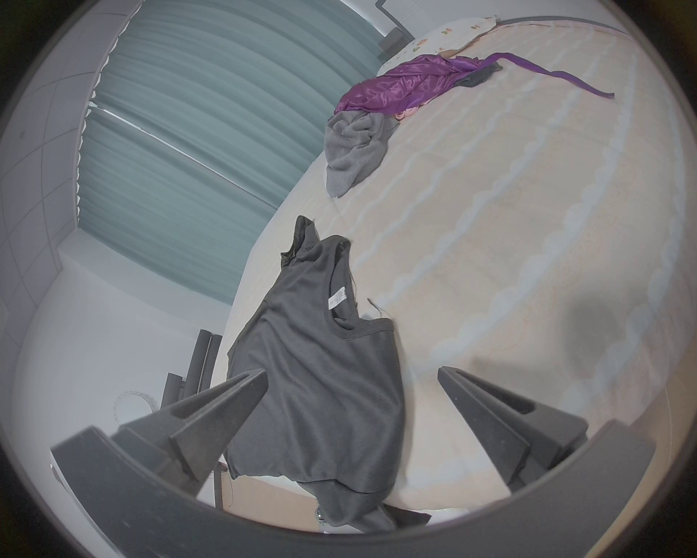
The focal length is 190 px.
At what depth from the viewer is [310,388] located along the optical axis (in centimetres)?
20.2

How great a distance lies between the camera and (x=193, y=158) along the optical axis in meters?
1.12

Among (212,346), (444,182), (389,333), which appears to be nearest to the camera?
(389,333)

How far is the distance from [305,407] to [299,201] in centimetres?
75.0

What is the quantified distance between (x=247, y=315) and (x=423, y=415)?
630 mm

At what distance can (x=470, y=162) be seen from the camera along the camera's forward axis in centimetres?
16.7

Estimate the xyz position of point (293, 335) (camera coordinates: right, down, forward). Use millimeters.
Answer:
(-85, 87, 281)

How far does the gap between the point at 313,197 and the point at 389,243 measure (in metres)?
0.47

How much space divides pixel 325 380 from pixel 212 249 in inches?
85.84

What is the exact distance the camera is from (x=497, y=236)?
0.405 feet

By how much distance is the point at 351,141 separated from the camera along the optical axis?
1.069 ft

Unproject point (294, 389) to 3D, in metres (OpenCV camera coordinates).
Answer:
(-0.071, 0.146, 0.222)

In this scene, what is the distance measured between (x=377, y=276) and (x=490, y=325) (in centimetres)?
12.8

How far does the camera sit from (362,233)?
270mm

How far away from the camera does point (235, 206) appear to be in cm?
151.1

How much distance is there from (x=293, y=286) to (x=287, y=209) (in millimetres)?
694

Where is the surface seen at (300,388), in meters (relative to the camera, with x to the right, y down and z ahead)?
(-0.060, 0.138, 0.215)

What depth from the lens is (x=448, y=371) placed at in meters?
0.08

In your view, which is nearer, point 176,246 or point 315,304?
point 315,304

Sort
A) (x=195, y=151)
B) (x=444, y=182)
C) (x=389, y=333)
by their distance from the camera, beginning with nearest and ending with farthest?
(x=389, y=333) < (x=444, y=182) < (x=195, y=151)

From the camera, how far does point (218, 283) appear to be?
209.8 cm

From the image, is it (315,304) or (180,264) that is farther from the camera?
(180,264)

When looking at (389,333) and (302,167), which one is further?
(302,167)
